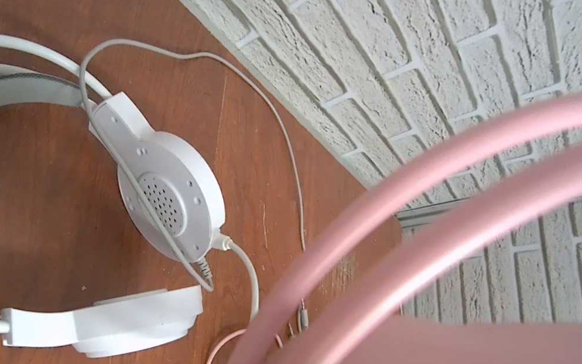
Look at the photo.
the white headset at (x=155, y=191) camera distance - 11.7 inches
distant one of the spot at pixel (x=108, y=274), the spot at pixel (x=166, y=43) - the spot at pixel (x=166, y=43)
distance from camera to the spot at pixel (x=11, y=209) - 9.7 inches
